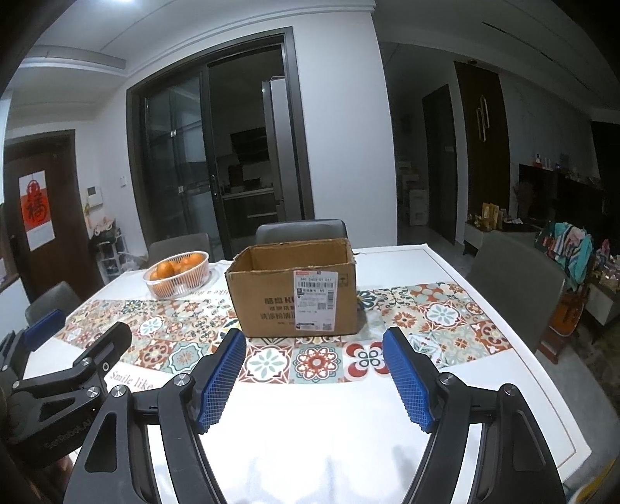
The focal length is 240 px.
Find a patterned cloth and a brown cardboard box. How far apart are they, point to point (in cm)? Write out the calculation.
Patterned cloth: at (442, 322), depth ≈ 42.9 cm
Brown cardboard box: at (259, 278), depth ≈ 40.0 cm
Difference across the image ≈ 36.7 cm
Depth difference = 42.9 - 40.0 = 2.9 cm
Straight-line distance = sqrt(difference across the image^2 + depth difference^2) = sqrt(36.7^2 + 2.9^2) = 36.8 cm
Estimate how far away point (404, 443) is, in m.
0.23
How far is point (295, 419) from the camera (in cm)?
28.6
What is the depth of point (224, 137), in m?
3.23
